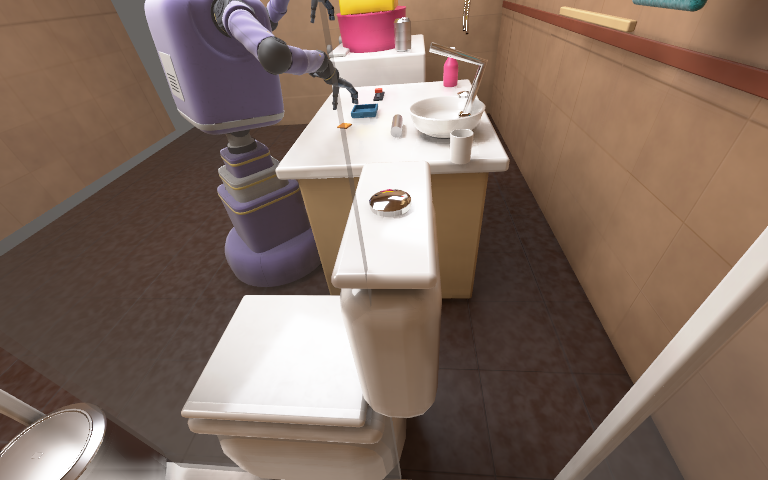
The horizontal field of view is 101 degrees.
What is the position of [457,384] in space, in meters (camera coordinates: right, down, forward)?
(0.283, 0.556, 1.224)

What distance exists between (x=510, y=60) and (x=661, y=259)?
7.527 feet

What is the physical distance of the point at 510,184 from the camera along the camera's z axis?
7.610 feet

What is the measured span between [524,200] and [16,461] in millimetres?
2454

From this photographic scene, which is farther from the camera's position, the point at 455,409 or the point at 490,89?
the point at 490,89

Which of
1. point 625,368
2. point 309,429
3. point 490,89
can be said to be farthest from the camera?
point 490,89

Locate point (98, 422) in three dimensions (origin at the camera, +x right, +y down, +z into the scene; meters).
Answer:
(-0.785, 0.502, 0.875)

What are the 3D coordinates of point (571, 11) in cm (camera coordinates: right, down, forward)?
(77.2, -94.1, 131.0)

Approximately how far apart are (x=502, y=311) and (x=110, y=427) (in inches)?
56.90

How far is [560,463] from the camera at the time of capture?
100.4 cm

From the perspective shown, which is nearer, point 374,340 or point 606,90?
point 374,340

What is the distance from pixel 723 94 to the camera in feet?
2.660

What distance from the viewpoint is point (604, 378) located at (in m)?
1.196

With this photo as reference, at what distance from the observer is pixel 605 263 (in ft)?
4.397

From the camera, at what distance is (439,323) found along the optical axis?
509 millimetres

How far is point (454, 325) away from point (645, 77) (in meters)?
1.156

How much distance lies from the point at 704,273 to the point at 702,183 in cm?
24.7

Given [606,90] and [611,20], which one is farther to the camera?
[606,90]

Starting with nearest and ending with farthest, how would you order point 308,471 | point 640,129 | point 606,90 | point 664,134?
point 308,471 → point 664,134 → point 640,129 → point 606,90

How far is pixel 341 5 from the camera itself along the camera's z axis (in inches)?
81.43

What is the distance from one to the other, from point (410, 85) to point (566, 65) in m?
0.820

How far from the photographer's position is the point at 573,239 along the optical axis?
161.9 cm

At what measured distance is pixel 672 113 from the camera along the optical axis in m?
0.975
